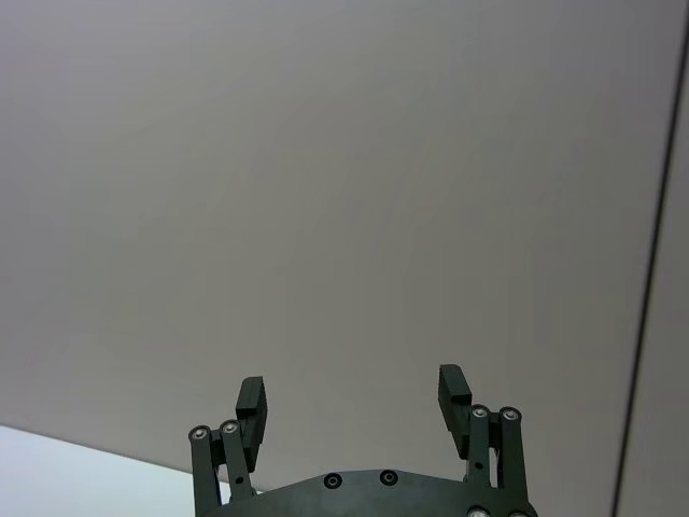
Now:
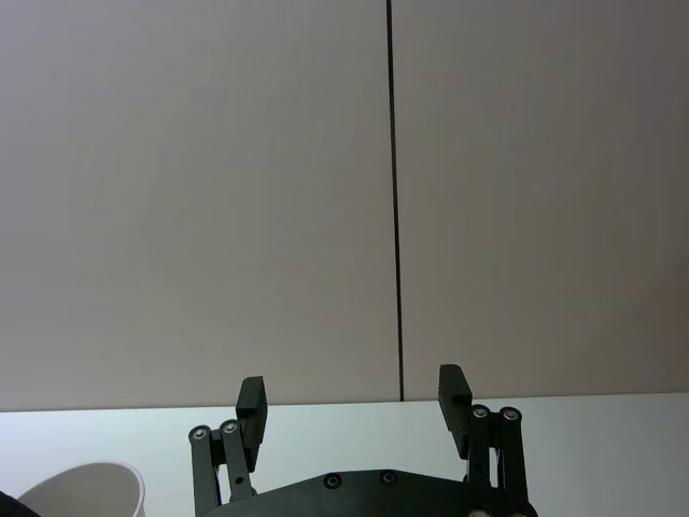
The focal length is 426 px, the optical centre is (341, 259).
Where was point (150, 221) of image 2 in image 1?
[322, 276]
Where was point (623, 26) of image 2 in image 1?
out of view
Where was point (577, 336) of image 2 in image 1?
out of view
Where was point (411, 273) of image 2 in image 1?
[658, 400]
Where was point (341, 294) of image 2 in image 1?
[545, 408]
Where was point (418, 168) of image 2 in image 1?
out of view
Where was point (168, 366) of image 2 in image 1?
[303, 447]
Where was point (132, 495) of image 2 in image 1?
out of view
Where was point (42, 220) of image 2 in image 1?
[210, 258]
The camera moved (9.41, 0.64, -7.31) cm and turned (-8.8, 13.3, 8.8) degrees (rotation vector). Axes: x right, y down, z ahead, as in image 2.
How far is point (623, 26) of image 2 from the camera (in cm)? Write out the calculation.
Same point in image 1: out of view, so can't triangulate
Estimated depth ≈ 35.2 cm
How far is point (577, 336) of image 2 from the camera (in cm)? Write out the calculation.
Same point in image 1: out of view, so can't triangulate
Estimated depth ≈ 46.0 cm
